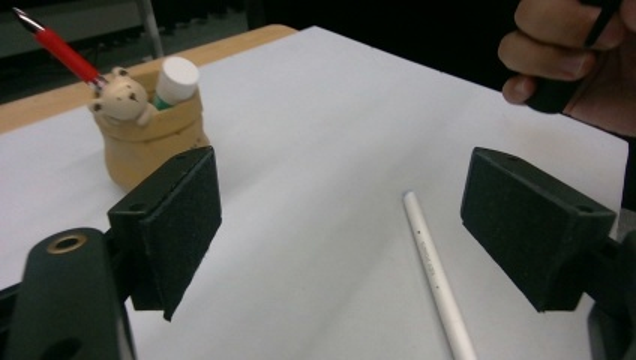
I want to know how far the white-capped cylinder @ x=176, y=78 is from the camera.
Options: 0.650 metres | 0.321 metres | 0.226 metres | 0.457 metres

0.226 metres

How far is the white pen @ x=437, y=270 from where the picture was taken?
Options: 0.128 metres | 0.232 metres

0.232 metres

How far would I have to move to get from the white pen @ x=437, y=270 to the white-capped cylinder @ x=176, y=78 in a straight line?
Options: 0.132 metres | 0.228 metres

0.228 metres

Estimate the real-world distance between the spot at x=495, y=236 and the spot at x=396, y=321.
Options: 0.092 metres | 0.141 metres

0.141 metres

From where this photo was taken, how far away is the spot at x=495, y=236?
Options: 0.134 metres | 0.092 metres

0.092 metres

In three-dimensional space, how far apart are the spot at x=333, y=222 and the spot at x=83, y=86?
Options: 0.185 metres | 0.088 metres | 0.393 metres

0.393 metres

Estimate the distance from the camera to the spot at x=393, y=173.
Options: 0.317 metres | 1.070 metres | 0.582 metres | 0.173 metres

0.317 metres

